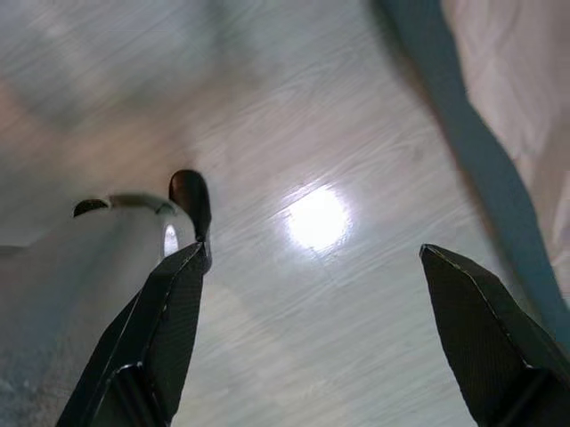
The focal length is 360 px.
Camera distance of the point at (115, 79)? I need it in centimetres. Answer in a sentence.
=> The depth of the point at (115, 79) is 58.3 cm.
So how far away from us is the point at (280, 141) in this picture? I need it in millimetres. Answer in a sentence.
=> From the viewpoint of this photo, the point at (280, 141) is 622 mm away.
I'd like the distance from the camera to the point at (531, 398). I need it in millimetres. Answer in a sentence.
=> The estimated depth of the point at (531, 398) from the camera is 67 mm.
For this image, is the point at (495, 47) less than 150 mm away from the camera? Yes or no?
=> No
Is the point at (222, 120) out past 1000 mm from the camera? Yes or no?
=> No
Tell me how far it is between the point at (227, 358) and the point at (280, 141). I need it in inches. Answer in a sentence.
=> The distance of the point at (227, 358) from the point at (280, 141) is about 16.7 in.
